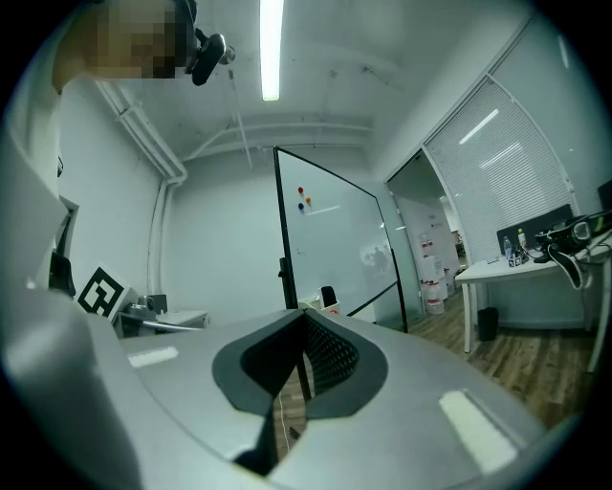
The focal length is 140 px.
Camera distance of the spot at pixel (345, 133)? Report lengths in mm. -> From the viewpoint of this photo, the spot at pixel (345, 133) is 2405 mm away.
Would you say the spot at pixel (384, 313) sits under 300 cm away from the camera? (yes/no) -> Yes.
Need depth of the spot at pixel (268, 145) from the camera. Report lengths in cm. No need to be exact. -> Seen from the camera, the spot at pixel (268, 145) lies at a depth of 220 cm.
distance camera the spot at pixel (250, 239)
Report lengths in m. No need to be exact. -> In camera coordinates, the spot at pixel (250, 239) has a depth of 1.94 m.
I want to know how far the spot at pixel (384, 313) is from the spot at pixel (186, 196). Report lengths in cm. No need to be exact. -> The 3D distance between the spot at pixel (384, 313) and the spot at pixel (186, 196) comes to 355 cm.
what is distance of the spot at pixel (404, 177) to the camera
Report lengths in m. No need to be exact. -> From the viewpoint of this photo, the spot at pixel (404, 177) is 2.27 m away.
